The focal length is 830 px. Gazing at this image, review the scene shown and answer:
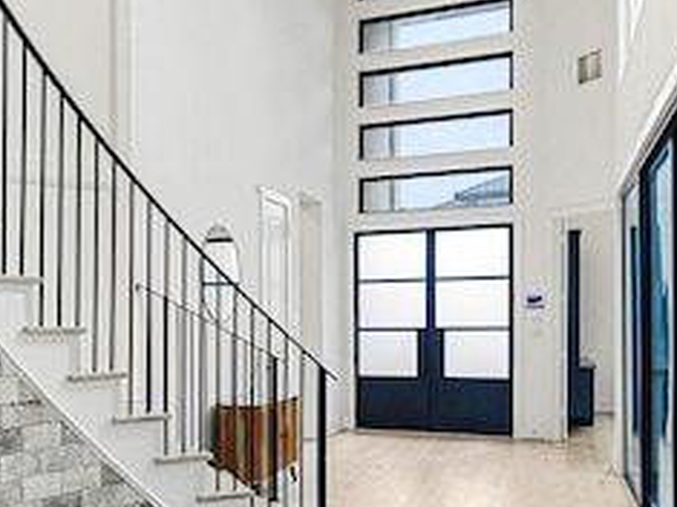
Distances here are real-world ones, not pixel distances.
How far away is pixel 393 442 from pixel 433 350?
1.17 m

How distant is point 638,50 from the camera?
5351mm

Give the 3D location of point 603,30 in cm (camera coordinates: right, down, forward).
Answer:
(242, -207, 857)

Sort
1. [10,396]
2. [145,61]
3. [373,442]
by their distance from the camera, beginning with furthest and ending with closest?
[373,442]
[145,61]
[10,396]

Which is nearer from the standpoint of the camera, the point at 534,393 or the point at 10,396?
the point at 10,396

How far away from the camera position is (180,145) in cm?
559

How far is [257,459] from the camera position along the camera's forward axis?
4734 millimetres

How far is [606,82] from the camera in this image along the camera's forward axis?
839 centimetres

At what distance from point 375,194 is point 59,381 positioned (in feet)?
22.4

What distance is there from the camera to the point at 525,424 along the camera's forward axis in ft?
28.7

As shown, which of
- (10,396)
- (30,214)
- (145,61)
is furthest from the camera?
(145,61)

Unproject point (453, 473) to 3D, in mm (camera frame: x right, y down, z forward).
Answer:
(893, 1801, 6839)

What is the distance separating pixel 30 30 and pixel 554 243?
229 inches

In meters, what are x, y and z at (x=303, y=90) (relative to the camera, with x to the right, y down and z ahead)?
(-0.39, -1.57, 8.35)

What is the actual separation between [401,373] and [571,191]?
2512 mm

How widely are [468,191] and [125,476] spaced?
21.5ft

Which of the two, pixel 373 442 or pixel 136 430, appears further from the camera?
pixel 373 442

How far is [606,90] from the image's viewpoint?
27.6 feet

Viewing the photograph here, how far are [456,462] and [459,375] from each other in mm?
1729

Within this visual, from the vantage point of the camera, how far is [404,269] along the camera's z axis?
9294 mm

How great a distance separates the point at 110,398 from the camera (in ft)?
10.1

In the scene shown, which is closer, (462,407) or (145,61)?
(145,61)

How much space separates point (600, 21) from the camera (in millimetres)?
8627
